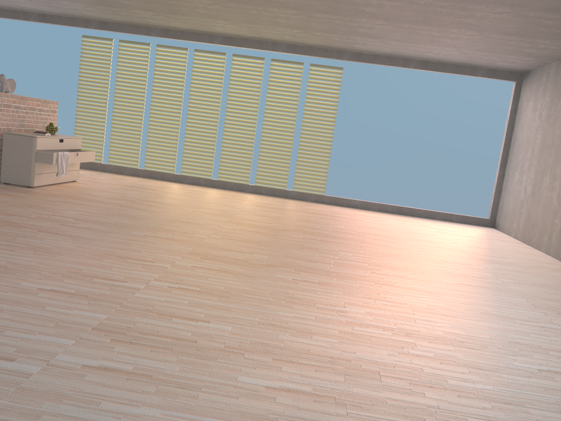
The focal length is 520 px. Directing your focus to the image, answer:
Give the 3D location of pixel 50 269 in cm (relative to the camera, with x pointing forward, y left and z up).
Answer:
(313, 139, -36)

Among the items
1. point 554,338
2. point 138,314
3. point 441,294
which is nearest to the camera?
point 138,314

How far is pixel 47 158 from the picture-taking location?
6.01 meters

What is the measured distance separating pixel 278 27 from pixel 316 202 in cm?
286

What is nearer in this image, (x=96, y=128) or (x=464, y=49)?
(x=464, y=49)

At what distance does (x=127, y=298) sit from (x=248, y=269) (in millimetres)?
1125

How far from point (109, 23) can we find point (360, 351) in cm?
774

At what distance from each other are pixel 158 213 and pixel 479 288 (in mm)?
3254

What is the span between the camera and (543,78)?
23.8ft

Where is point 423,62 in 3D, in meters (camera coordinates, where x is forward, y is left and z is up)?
(8.14, -2.25, 2.33)

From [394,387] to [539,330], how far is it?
5.15 ft

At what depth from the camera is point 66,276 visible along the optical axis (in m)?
3.04

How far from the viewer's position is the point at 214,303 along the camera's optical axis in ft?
9.57

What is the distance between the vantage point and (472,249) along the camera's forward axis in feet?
19.7

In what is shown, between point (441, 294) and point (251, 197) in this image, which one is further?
point (251, 197)

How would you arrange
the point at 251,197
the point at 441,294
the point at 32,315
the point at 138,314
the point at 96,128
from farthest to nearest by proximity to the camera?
the point at 96,128 → the point at 251,197 → the point at 441,294 → the point at 138,314 → the point at 32,315

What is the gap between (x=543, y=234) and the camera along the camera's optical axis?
6.56 meters

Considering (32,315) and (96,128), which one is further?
(96,128)

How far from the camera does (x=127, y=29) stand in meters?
8.47

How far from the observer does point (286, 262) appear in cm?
413

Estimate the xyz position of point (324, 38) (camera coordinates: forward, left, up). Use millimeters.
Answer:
(7422, -637, 2481)

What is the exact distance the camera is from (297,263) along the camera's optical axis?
4.15m

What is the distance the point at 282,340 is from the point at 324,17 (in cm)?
478
